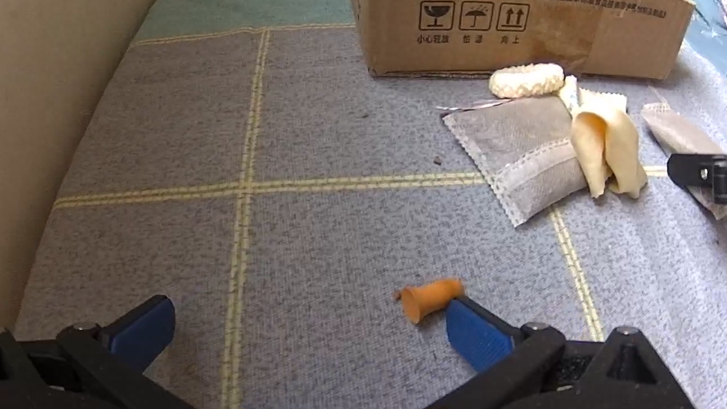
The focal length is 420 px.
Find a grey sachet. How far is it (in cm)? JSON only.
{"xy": [521, 160], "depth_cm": 17.9}
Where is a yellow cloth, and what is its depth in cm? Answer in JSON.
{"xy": [606, 146], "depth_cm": 15.5}
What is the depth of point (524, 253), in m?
0.165
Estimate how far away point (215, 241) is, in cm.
18.0
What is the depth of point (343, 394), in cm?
13.5
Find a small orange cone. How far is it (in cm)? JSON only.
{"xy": [428, 298], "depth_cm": 14.5}
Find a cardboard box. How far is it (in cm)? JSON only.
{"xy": [513, 14], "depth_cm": 20.5}
